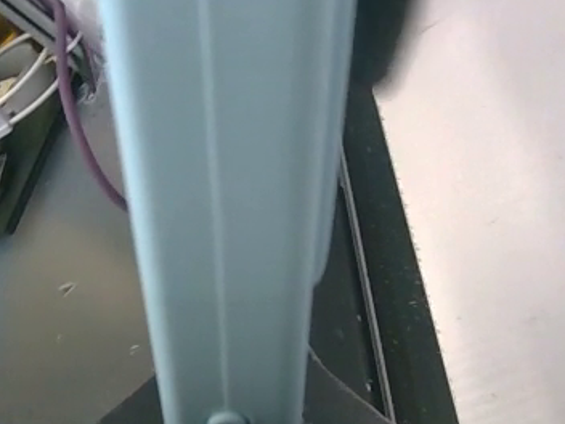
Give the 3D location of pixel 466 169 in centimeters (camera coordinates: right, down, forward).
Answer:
(9.7, -2.2, 34.0)

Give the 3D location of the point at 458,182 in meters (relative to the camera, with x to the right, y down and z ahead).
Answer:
(0.093, -0.015, 0.339)

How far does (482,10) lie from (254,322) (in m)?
0.388

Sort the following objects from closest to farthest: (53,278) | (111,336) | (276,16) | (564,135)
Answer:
(276,16) → (564,135) → (111,336) → (53,278)

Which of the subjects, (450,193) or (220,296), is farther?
(450,193)

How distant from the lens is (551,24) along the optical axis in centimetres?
35.6

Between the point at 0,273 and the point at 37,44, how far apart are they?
30.2cm

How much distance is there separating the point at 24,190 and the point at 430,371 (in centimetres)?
55.6

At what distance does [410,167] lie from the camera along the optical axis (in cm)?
36.7

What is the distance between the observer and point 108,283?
1.658 feet

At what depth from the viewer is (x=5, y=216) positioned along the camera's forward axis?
690 millimetres

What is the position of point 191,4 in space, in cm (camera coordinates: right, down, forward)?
(-0.6, -1.3, 4.0)

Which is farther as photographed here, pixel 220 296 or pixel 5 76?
pixel 5 76

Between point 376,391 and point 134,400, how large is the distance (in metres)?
0.227

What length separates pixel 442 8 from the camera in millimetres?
424

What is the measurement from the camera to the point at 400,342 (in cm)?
30.9

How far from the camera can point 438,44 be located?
1.338ft

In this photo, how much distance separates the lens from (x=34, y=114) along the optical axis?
2.499 feet

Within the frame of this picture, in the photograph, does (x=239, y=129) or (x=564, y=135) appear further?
(x=564, y=135)

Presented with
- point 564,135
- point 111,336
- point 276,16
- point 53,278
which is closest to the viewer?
point 276,16

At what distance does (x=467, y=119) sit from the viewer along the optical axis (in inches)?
14.10

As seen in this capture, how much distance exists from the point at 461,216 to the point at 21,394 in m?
0.388
